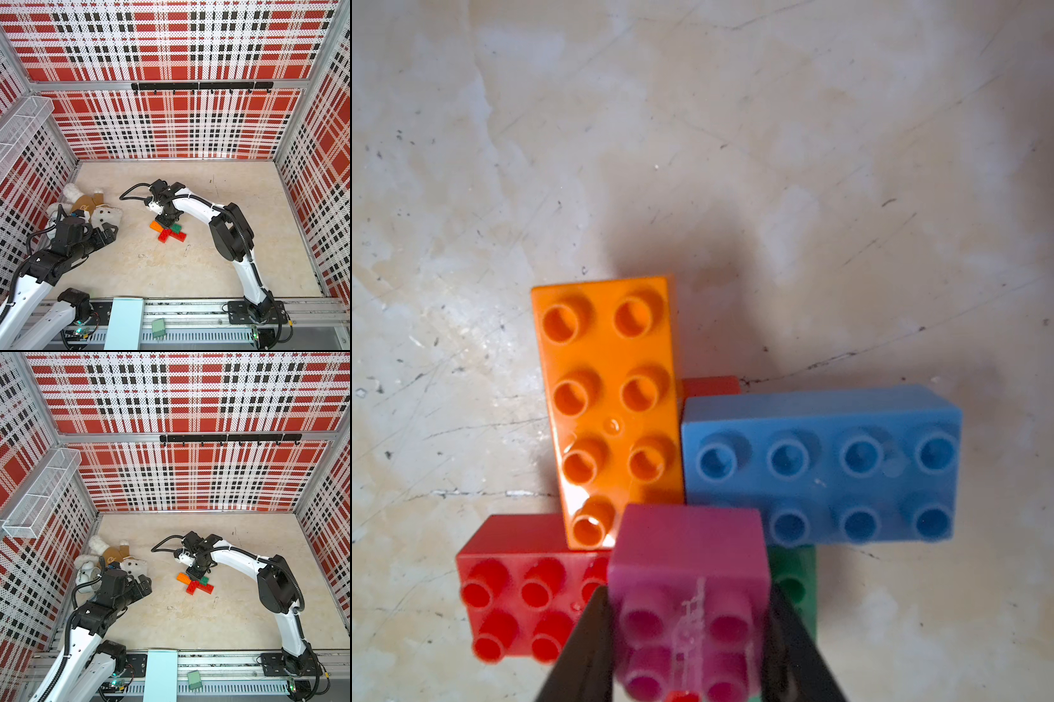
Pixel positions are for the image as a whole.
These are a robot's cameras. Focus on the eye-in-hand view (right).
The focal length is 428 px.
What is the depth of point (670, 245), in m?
0.130
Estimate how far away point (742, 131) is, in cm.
12.1
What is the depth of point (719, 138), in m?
0.122
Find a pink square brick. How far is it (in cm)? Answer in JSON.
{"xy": [687, 566], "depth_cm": 8.2}
